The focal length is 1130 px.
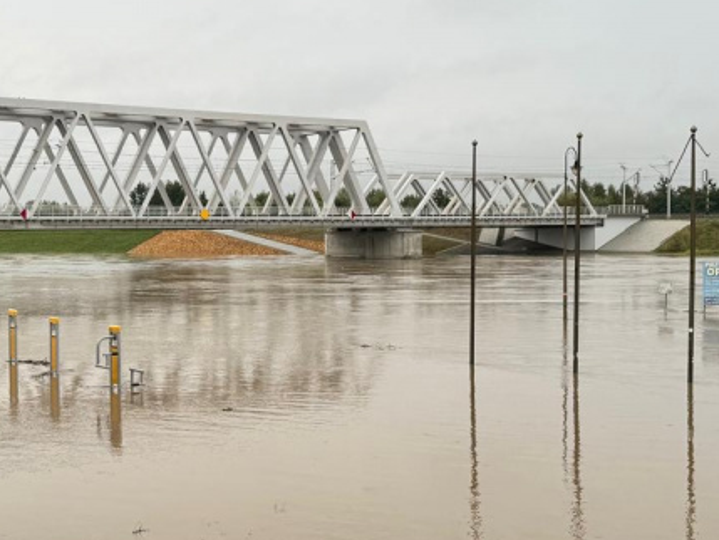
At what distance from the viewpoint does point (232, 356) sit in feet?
105

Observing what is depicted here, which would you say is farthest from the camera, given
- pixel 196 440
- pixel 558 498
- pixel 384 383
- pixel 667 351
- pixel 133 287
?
pixel 133 287

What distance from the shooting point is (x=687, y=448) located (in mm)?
19758

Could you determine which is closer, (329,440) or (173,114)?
(329,440)

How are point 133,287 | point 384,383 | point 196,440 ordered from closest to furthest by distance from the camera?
point 196,440
point 384,383
point 133,287

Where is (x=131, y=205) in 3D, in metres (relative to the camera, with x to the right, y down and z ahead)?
(-14.69, -4.15, 71.83)

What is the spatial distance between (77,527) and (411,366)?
1727 cm

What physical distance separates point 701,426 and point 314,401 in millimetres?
7561

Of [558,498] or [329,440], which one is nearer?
[558,498]

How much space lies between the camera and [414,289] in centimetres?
6434

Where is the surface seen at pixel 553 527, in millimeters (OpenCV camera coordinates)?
(2370, 3190, 14460)

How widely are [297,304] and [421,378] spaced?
81.3 ft

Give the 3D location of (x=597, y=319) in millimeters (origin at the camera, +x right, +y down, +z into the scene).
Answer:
(8898, 1884, 44498)

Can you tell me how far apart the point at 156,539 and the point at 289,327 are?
1085 inches

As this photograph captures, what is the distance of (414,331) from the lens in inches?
1572

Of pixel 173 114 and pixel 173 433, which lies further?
pixel 173 114

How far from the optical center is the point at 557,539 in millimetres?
13918

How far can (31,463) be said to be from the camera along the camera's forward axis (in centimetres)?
1738

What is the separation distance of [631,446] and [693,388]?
698 cm

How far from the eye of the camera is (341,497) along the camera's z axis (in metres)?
15.7

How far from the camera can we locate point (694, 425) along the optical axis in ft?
72.0

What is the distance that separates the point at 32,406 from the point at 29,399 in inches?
34.2

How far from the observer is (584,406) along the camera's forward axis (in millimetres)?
23993
